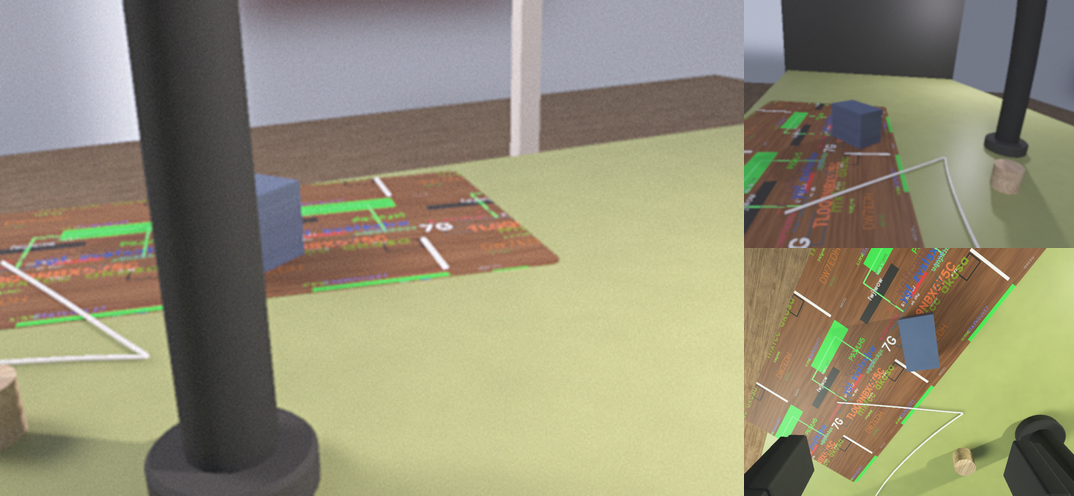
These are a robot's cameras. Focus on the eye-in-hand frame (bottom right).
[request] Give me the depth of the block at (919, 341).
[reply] ~317 millimetres
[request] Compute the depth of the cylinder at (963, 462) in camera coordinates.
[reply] ~429 millimetres
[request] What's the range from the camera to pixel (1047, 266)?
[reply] ~328 millimetres
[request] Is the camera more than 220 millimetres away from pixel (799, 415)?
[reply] Yes
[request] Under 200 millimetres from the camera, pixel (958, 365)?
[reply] No
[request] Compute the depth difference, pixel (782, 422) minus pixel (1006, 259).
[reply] ~157 millimetres
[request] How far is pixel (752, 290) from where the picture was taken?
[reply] ~1169 millimetres
